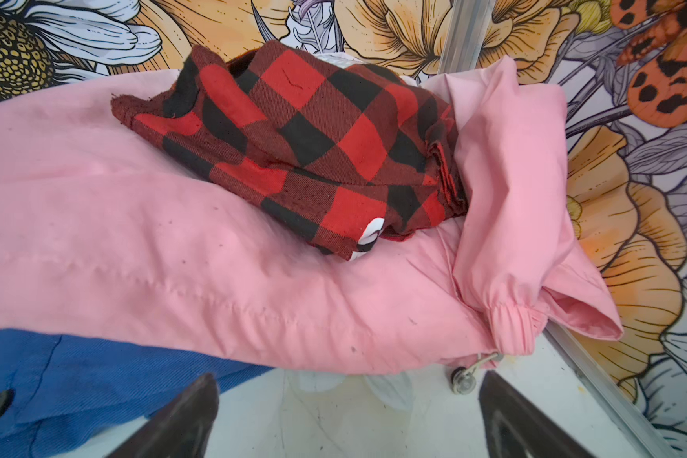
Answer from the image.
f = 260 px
Input: How far in front of the end effector tip, along its axis, is the blue garment at (84, 385)?
Output: about 3.8 centimeters
Input: Sideways adjustment for the blue garment at (84, 385)?
Output: left: 15.2 centimeters
Input: From fingertips to the pink garment at (124, 250), what's the distance?
Output: about 10.7 centimeters
Input: Checking alignment with the red-and-black plaid cloth at (328, 143): does the arm go left or right?
Output: left
Input: Given the gripper's current pointing direction, how far ahead of the fingertips is the red-and-black plaid cloth at (328, 143)?
Output: about 13.2 centimeters
Input: Does the robot need to move its hand up or down, as its camera sees things, to point at the blue garment at (84, 385)?
Output: down
Input: Robot, how far up or down in your own frame do you need to shift to line up with the red-and-black plaid cloth at (328, 143)?
Output: up: 5.5 centimeters
